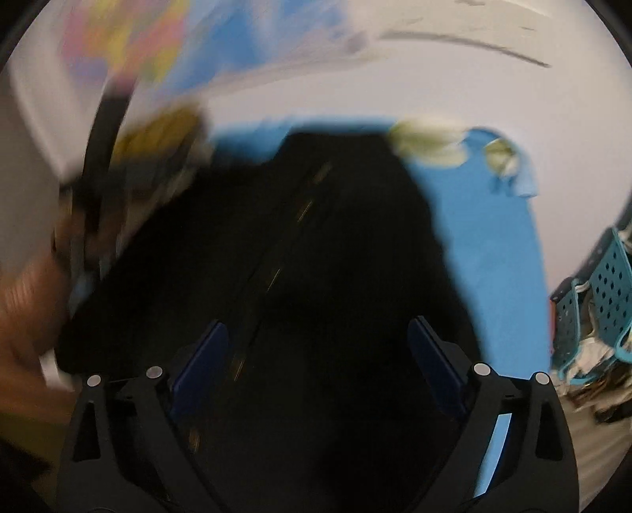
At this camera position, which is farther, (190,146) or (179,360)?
(190,146)

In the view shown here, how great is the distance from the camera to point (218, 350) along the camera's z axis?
10.3 cm

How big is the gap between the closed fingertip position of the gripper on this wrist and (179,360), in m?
0.075

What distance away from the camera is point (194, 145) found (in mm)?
374

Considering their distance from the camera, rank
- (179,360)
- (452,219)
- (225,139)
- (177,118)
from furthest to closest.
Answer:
1. (225,139)
2. (177,118)
3. (452,219)
4. (179,360)

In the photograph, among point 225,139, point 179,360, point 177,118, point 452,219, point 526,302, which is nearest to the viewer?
point 179,360

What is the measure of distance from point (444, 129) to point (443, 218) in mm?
156

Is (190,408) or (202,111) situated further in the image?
(202,111)

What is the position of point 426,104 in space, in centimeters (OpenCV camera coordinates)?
(16.9, -23.3, 30.1)

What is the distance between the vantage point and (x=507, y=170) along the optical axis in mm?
267

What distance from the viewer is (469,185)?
28.7 cm

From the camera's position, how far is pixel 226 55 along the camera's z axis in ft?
0.949

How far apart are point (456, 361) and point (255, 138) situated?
463 millimetres

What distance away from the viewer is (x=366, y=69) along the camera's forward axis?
280 mm

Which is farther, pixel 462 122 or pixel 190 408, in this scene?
pixel 462 122

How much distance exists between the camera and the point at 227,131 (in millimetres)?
424

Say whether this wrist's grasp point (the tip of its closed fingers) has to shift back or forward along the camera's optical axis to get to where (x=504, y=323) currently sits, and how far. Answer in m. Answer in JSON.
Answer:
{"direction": "forward", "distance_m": 0.055}

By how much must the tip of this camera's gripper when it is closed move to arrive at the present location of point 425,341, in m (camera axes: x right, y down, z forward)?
(0.046, 0.001, -0.034)

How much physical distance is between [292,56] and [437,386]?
0.413 m

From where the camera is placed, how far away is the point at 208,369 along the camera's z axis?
0.090 meters

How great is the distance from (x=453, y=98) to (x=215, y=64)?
398mm

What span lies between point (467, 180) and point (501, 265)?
0.138 metres

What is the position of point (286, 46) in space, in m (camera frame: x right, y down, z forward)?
(-0.045, -0.310, 0.265)

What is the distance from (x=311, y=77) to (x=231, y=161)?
0.628ft

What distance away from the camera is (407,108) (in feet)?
1.046

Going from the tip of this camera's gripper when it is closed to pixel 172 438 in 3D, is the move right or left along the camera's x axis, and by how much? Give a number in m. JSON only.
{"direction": "left", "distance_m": 0.039}

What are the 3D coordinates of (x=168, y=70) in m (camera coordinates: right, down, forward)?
(-0.306, -0.381, 0.326)
